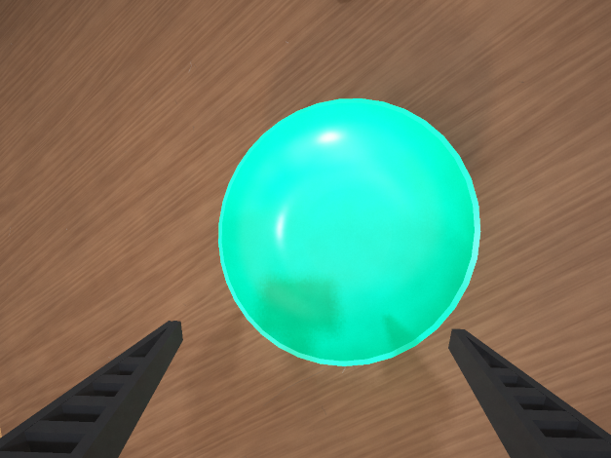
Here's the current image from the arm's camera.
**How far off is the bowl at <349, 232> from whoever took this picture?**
Roughly 247 mm.

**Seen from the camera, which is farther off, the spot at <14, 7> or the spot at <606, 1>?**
The spot at <14, 7>.

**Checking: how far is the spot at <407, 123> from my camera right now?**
Roughly 206 mm.

